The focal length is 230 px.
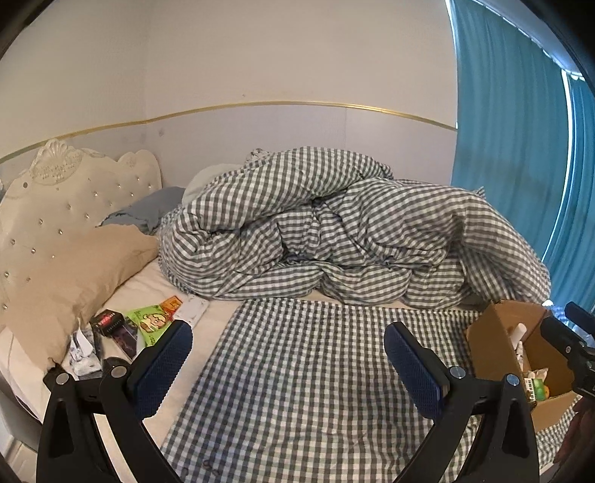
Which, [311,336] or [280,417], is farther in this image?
[311,336]

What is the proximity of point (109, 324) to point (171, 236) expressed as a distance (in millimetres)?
293

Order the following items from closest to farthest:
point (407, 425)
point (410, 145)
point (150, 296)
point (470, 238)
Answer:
point (407, 425) < point (470, 238) < point (150, 296) < point (410, 145)

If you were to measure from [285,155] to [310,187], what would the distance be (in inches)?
4.10

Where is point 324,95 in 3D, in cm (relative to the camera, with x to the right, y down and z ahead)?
(16.0, -84.5, 115.0)

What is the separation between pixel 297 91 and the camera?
3.785 ft

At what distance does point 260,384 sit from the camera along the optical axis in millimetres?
390

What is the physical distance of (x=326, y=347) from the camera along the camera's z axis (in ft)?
1.609

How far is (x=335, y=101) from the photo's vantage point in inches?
45.70

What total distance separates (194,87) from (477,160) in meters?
1.948

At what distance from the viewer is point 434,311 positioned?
56.2 centimetres

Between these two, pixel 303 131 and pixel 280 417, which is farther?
pixel 303 131

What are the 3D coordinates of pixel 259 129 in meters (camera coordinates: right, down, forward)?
(-0.221, -0.674, 1.281)

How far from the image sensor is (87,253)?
1.840 ft

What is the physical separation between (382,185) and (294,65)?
1.043 metres

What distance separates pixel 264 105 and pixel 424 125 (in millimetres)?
964

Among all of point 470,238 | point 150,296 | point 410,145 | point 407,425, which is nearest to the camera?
point 407,425

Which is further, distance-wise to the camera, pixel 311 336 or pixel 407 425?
pixel 311 336

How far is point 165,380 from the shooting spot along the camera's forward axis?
74 mm

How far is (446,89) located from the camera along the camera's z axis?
0.994 metres

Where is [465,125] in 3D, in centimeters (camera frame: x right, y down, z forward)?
(111.0, -78.4, 110.2)

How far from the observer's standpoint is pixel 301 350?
0.479m

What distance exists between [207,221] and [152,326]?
277 millimetres
